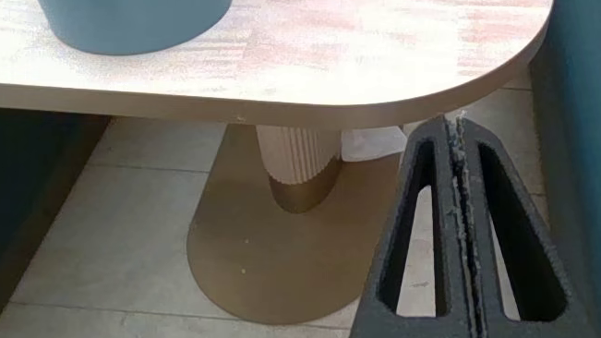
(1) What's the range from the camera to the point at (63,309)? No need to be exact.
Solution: 44 inches
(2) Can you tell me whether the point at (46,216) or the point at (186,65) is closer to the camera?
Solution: the point at (186,65)
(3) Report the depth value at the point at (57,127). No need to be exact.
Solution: 48 inches
